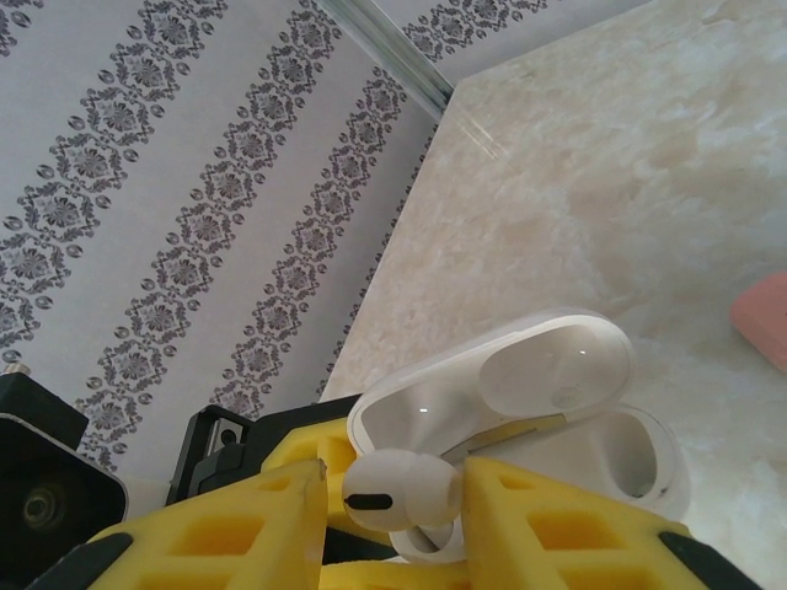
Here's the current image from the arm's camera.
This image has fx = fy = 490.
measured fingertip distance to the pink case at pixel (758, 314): 11.3 inches
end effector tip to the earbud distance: 0.3 inches
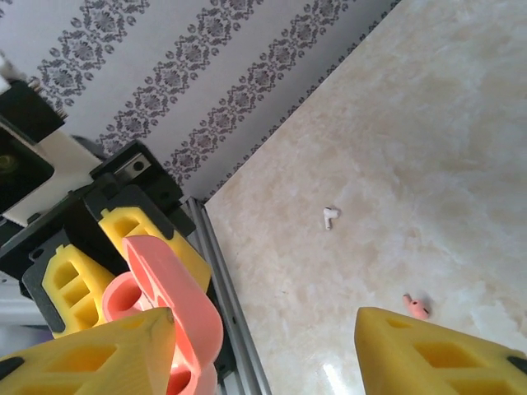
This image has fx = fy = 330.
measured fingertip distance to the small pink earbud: 11.6 inches
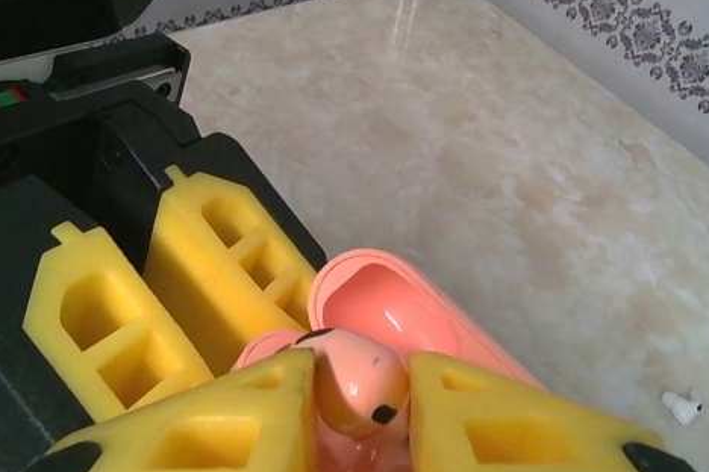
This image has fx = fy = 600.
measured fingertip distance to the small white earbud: 15.8 inches
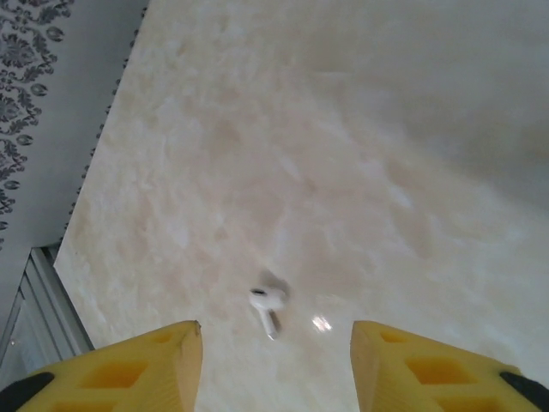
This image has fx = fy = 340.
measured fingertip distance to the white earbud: 4.5 inches
